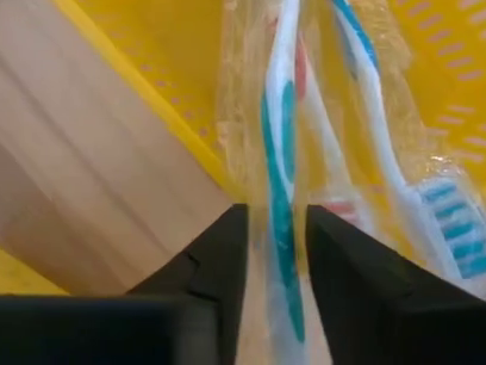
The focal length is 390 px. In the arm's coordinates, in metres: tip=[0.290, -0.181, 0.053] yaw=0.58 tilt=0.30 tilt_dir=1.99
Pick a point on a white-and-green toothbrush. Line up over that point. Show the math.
White-and-green toothbrush: pixel (279, 115)
Spot straight below the gripper: (284, 218)
Offset right in the image: about -0.002 m
Offset up in the image: about 0.029 m
Image right, in the arm's axes = (cos(yaw), sin(yaw)) = (cos(0.58), sin(0.58)) = (0.836, 0.548)
Image up, in the arm's axes = (-sin(yaw), cos(yaw)) = (-0.548, 0.836)
Move = offset right * image right + offset up * image up = -0.002 * (0.836, 0.548) + 0.029 * (-0.548, 0.836) = (-0.018, 0.023) m
Target = tip + move = (0.290, -0.181) + (-0.018, 0.023) = (0.272, -0.158) m
Distance to move = sqrt((-0.018)^2 + 0.023^2) = 0.029 m
Lined up before the move (within 0.02 m)? 0.029 >= 0.02, so no
